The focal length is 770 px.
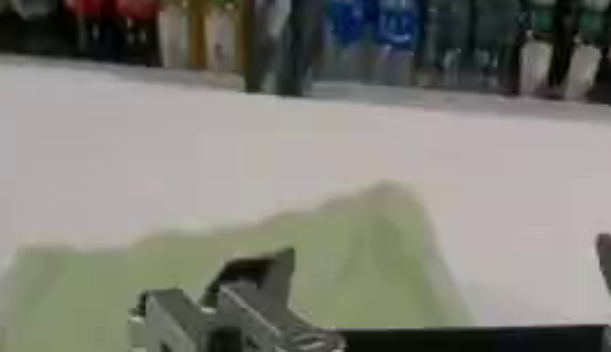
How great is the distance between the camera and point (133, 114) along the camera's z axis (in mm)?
408

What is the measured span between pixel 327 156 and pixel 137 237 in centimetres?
9.8

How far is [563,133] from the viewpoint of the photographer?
0.400 m

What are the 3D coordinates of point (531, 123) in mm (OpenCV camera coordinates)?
(124, -28, 409)

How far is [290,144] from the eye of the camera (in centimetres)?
38.9

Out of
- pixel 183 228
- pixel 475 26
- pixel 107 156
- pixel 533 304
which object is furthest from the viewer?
pixel 475 26

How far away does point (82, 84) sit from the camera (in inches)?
16.94

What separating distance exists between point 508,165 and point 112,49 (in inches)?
37.62

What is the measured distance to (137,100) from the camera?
418 millimetres

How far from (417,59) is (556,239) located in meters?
0.863

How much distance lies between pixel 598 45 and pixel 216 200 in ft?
2.981

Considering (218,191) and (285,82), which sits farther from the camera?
(285,82)

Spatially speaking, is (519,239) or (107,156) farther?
(107,156)

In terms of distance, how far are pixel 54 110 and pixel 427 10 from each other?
80.4 cm

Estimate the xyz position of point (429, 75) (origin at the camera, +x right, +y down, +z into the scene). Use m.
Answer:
(0.193, -0.156, 1.173)

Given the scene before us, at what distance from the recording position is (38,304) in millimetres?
306

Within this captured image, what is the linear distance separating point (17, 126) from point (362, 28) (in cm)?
79.9

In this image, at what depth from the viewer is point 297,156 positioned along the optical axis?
1.252ft

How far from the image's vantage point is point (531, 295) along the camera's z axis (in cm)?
30.8

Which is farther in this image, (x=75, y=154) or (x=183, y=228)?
(x=75, y=154)

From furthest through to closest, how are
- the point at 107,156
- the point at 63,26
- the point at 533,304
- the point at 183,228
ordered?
the point at 63,26, the point at 107,156, the point at 183,228, the point at 533,304

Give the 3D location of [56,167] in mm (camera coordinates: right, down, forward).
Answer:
(-111, -5, 372)

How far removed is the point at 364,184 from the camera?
0.365 meters
